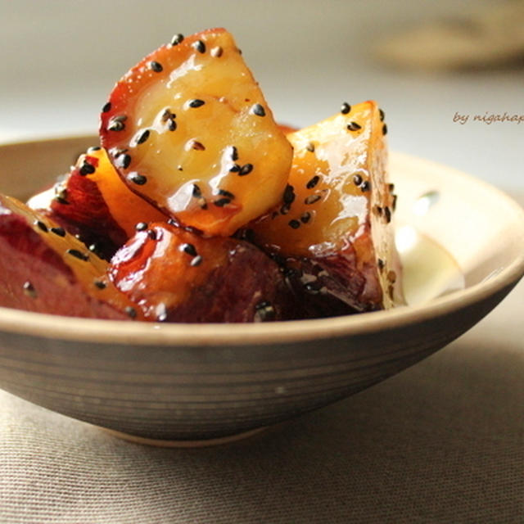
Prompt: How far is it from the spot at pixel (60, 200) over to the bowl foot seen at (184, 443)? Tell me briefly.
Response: Best guess: 2.4 inches.

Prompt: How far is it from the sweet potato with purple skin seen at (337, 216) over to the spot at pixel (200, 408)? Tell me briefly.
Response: Best guess: 2.1 inches.

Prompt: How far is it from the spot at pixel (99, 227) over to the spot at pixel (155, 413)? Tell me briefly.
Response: Best guess: 2.4 inches.

